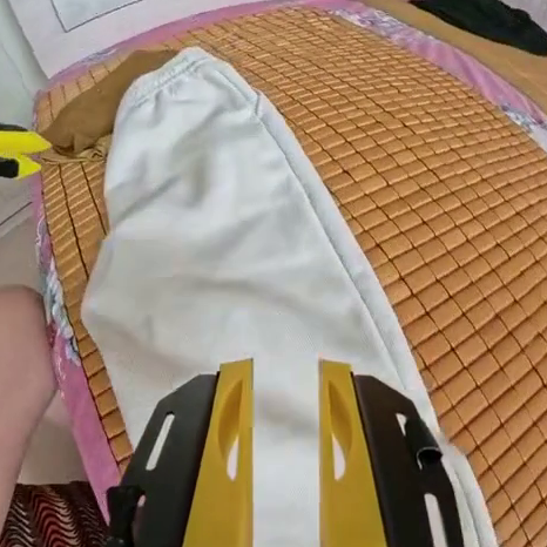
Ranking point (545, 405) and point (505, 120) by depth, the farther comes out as point (505, 120).
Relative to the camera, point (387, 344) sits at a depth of 0.272 m.
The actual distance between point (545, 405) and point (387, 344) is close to 0.185 m.
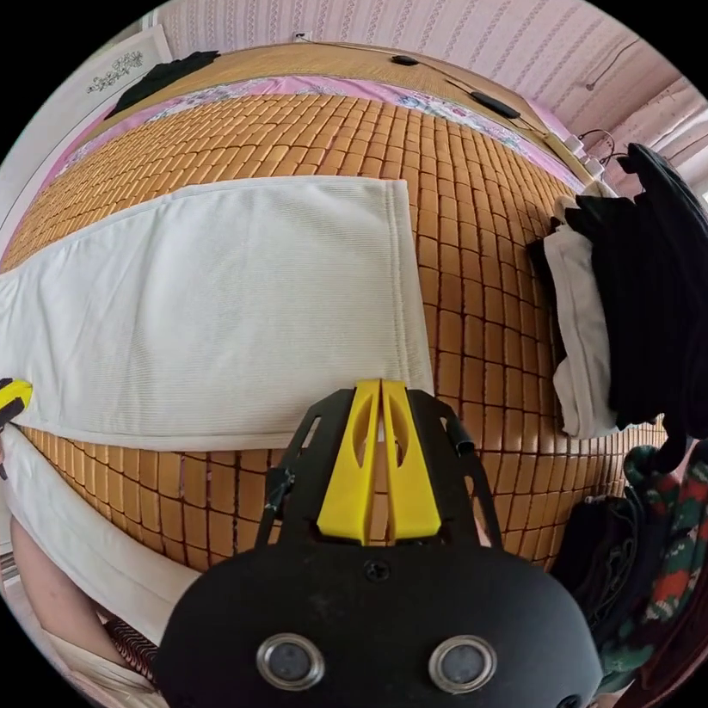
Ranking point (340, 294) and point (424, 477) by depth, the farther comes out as point (340, 294).
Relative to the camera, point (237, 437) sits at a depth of 0.146 m.
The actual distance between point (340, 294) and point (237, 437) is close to 0.123 m.
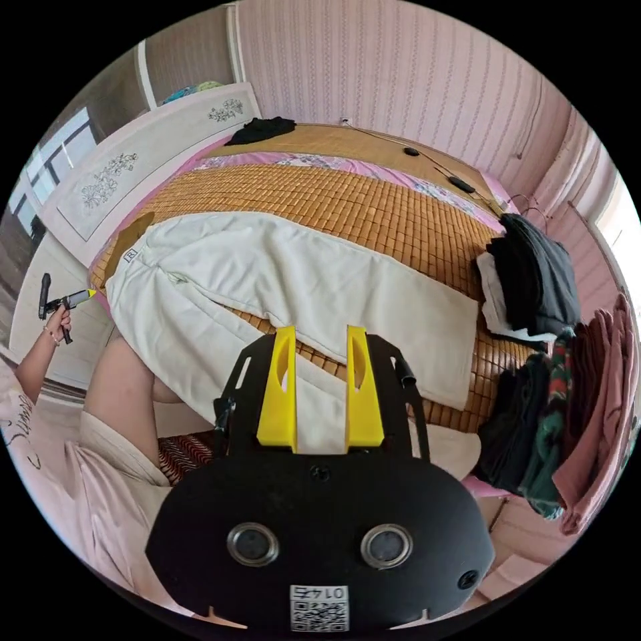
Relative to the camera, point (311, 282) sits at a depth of 0.350 m.
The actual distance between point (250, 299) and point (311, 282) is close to 0.120 m.
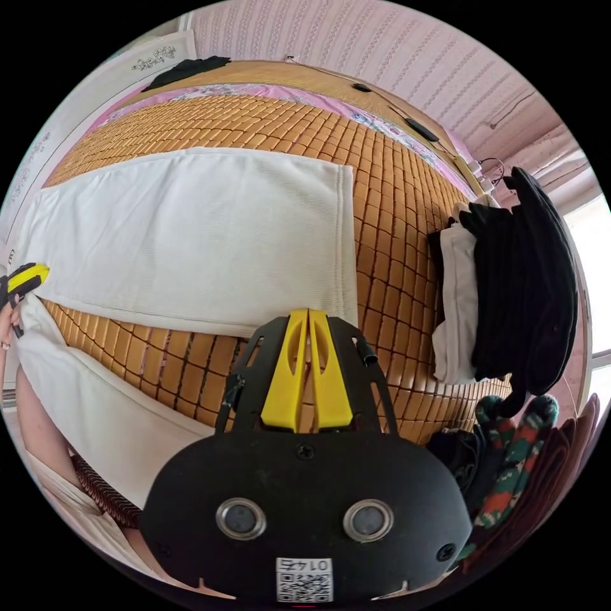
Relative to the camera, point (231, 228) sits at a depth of 0.159 m.
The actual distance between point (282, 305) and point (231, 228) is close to 0.095 m.
